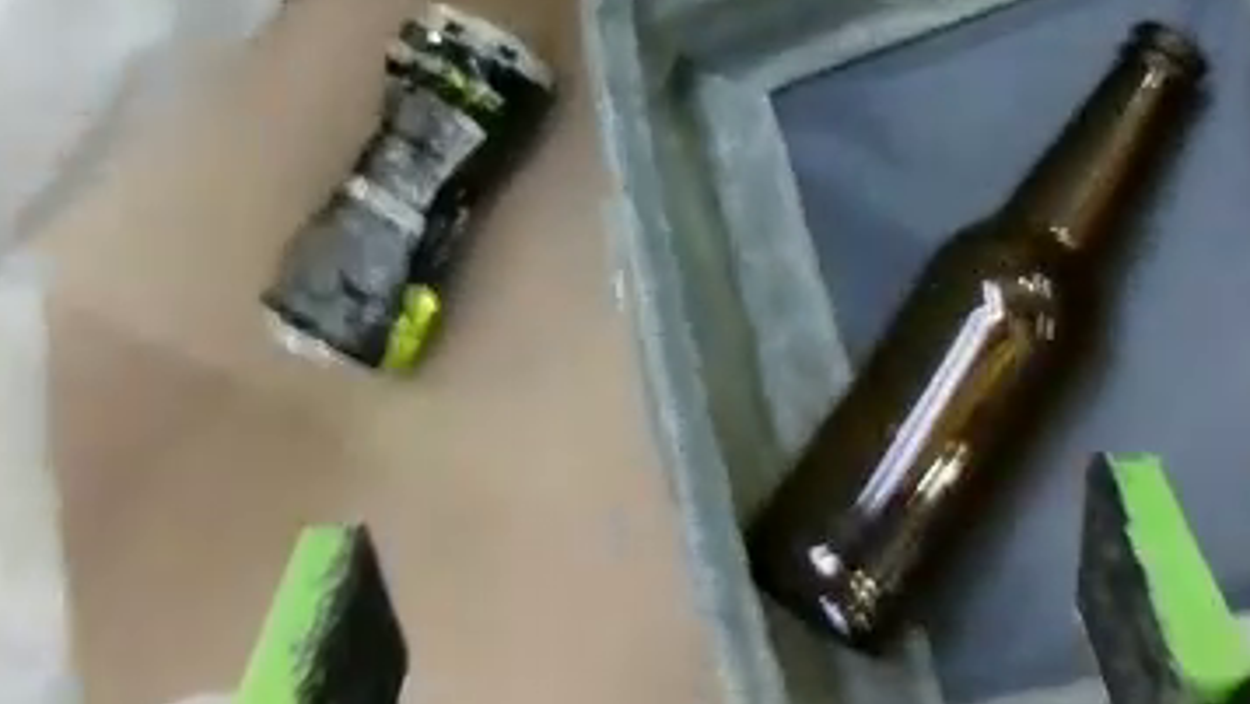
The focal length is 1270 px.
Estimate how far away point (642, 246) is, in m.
0.348
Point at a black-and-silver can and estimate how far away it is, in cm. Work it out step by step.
Pixel: (400, 190)
Edges: (326, 353), (496, 27)
Apparent span = sqrt((496 - 326)^2 + (353 - 27)^2) = 368 px
Actual span: about 12.5 cm
Depth = focal length * actual span / apparent span = 1270 * 12.5 / 368 = 43.1 cm
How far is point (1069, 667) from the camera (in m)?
0.338
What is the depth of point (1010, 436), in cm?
32.6
